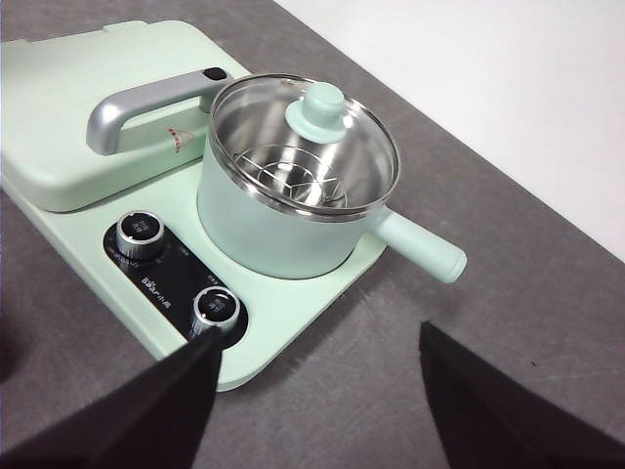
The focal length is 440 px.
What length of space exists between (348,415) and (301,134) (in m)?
0.237

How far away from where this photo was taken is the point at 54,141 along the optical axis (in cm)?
33.7

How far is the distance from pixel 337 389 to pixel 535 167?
484mm

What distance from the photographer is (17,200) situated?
0.350 meters

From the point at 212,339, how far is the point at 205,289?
0.223 m

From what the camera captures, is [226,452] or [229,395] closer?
[226,452]

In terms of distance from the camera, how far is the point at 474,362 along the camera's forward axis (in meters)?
0.097

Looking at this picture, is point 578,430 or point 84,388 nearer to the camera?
point 578,430

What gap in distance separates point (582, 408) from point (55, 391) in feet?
1.606

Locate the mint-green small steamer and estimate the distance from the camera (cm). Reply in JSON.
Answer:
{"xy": [265, 230], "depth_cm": 32.3}

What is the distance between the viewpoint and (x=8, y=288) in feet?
1.141

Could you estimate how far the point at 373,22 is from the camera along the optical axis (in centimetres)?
72.5

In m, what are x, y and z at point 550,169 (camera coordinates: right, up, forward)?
(0.344, 0.095, 0.662)

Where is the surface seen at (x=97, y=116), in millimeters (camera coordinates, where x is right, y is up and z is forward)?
(-165, 86, 328)

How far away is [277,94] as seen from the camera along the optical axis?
15.09 inches

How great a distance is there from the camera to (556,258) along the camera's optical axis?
1.976ft

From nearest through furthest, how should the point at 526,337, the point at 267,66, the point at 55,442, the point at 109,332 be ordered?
1. the point at 55,442
2. the point at 109,332
3. the point at 526,337
4. the point at 267,66

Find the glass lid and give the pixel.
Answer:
(306, 148)

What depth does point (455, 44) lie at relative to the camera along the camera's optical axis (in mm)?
664
